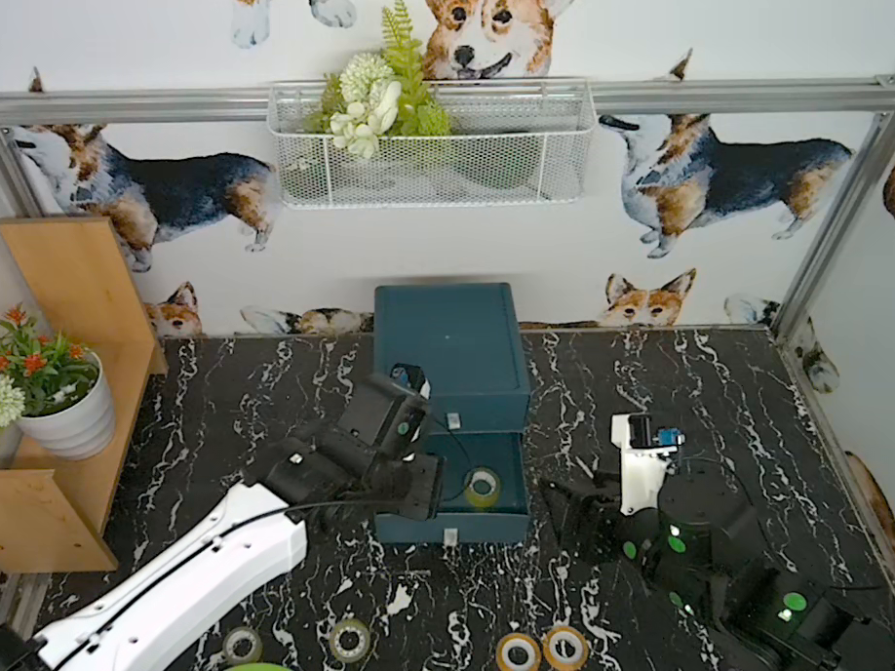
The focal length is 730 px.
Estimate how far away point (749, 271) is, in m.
1.203
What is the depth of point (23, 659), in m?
0.428
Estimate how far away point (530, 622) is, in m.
0.918
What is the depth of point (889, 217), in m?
1.024
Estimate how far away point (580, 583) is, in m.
0.953
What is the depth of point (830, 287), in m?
1.174
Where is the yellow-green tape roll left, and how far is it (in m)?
(243, 646), 0.899 m
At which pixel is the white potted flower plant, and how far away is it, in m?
(18, 378), 0.888 m
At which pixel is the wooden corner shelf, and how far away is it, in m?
(46, 511), 0.839 m
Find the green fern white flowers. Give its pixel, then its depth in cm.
(372, 97), 80.6 cm
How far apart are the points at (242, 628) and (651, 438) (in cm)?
56.2
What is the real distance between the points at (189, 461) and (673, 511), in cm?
74.2
